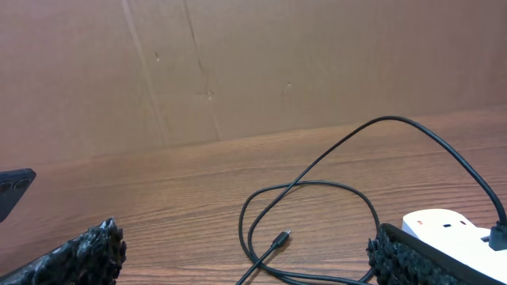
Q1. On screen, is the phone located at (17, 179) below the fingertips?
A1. No

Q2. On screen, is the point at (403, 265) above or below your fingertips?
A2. Below

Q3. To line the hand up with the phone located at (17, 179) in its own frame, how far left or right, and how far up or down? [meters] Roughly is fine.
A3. Left by 0.23 m and down by 0.07 m

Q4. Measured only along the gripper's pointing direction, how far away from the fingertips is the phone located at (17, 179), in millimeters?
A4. 138 mm

